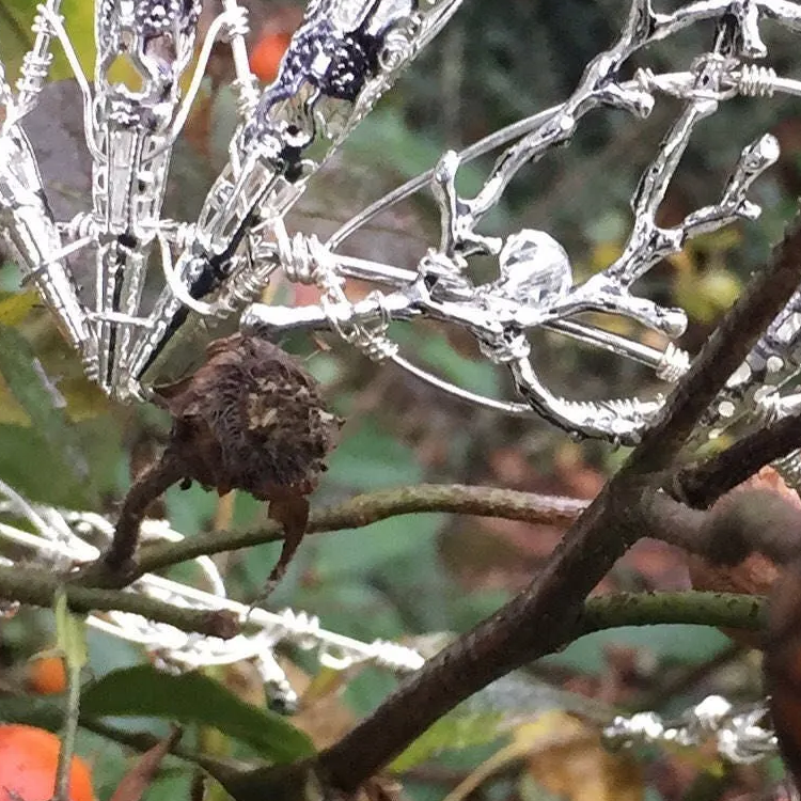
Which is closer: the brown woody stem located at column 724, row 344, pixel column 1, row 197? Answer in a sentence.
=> The brown woody stem located at column 724, row 344 is closest.
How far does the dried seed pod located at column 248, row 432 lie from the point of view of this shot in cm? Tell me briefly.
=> Looks like 17.8 centimetres.
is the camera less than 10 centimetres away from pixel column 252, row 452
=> no
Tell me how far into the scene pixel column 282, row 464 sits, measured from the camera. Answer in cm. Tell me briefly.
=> 17.9 centimetres or so.
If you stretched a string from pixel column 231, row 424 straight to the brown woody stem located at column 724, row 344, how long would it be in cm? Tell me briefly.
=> approx 4.1 centimetres
